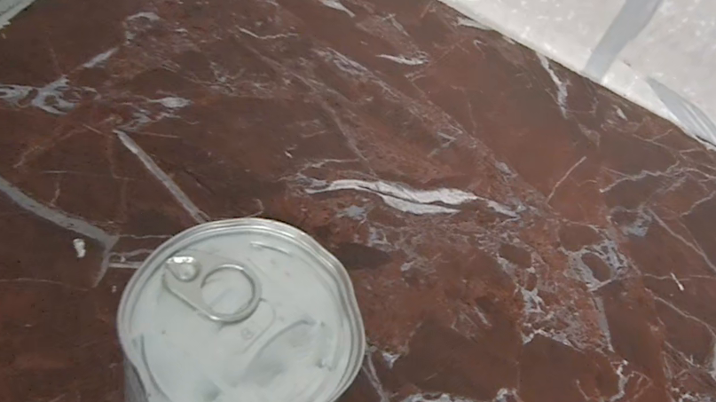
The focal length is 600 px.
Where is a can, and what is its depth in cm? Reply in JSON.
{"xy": [239, 356], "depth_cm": 18.7}
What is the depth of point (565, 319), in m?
0.324
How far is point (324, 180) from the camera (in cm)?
31.7
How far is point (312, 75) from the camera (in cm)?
36.1
